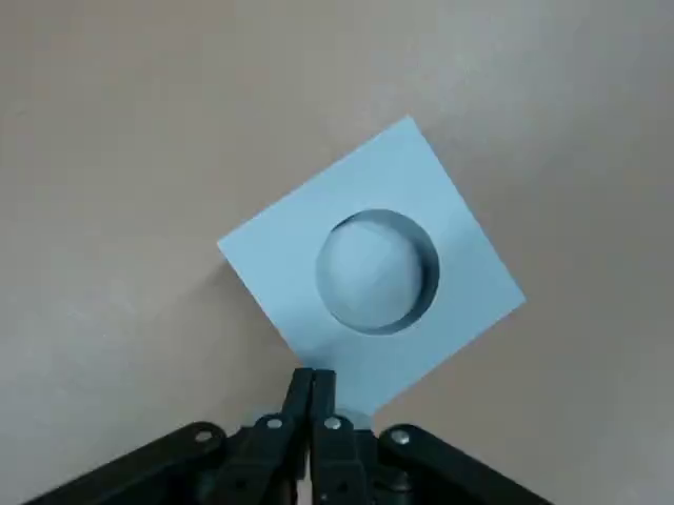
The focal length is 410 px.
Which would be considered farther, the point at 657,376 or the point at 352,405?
the point at 657,376

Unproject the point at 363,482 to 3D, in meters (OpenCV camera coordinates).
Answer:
(0.005, 0.043, 0.078)

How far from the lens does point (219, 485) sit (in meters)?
0.078

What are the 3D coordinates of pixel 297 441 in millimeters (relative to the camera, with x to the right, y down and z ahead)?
(-12, 51, 114)

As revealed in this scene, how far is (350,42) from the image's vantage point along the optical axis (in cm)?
23.6

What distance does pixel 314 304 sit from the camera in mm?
158

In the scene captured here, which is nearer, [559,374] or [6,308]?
[6,308]

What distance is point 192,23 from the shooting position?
0.744 feet

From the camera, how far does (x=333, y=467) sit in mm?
83

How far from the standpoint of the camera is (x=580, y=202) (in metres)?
0.255

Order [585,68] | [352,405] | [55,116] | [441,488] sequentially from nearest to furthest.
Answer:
[441,488] → [352,405] → [55,116] → [585,68]

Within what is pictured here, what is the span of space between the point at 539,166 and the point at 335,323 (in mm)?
176

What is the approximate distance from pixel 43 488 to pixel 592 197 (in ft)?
1.209

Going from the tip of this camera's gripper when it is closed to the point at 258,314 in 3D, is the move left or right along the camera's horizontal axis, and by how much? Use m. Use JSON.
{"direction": "left", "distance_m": 0.038}

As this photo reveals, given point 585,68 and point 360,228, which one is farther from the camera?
point 585,68

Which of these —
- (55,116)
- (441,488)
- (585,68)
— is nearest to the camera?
(441,488)

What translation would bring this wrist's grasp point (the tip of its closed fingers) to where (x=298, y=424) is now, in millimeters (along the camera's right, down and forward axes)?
(-3, -3, -40)

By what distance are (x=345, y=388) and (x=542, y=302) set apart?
159 millimetres

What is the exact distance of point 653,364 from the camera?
264 millimetres

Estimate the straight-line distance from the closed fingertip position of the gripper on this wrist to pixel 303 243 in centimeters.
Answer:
5.7

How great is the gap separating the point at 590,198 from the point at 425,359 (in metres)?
0.173

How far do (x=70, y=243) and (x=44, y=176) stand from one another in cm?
3.9

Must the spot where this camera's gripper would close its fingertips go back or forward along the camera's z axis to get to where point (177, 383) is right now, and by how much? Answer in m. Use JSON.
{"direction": "forward", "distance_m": 0.079}

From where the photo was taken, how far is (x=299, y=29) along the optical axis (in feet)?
0.765

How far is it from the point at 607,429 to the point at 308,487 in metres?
0.196

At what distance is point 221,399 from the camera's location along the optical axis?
238 mm

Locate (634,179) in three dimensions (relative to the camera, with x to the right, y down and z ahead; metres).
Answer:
(0.188, -0.050, 0.258)
